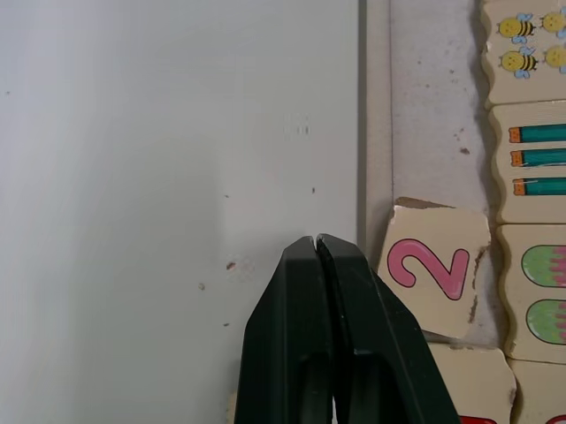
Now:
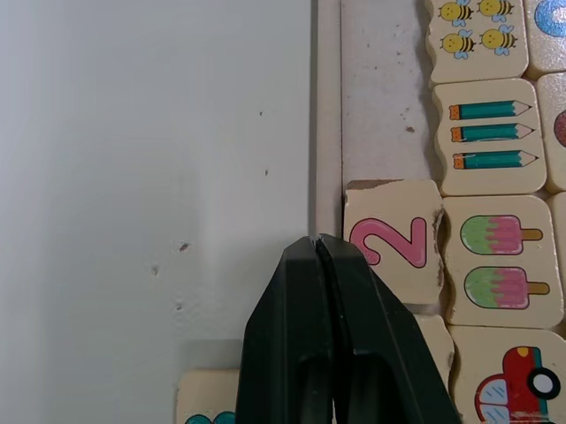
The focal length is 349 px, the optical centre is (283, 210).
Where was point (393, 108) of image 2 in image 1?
[447, 128]
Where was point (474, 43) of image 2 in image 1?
[536, 61]
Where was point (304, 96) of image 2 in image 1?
[352, 115]
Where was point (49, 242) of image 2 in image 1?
[97, 256]
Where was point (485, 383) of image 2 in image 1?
[550, 423]
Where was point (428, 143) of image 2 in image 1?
[484, 166]
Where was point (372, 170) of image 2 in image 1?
[425, 193]
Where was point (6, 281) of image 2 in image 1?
[57, 292]
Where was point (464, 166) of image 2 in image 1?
[525, 192]
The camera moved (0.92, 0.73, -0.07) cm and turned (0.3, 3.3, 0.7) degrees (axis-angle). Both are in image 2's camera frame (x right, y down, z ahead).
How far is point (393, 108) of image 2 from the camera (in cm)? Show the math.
Same point in image 1: (447, 128)
Lens distortion: small
Without the rotation = (447, 128) rotated by (-0.3, -3.3, -0.7) degrees = (422, 130)
Shift in x = 422 - 393 = 29 px
Pixels from centre = 422 - 283 = 139 px
Depth = (focal length · move right - pixels from centre · move ahead) / shift = (349 · 0.92 - 139 · (-0.07)) / 29 = (321.08 - (-9.73)) / 29 = 330.81 / 29 = 11.4 cm
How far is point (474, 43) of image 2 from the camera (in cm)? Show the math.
Same point in image 1: (536, 61)
Lens distortion: small
Without the rotation = (536, 61) rotated by (-0.3, -3.3, -0.7) degrees = (504, 66)
Shift in x = 504 - 474 = 30 px
Pixels from centre = 504 - 283 = 221 px
Depth = (focal length · move right - pixels from centre · move ahead) / shift = (349 · 0.92 - 221 · (-0.07)) / 30 = (321.08 - (-15.47)) / 30 = 336.55 / 30 = 11.2 cm
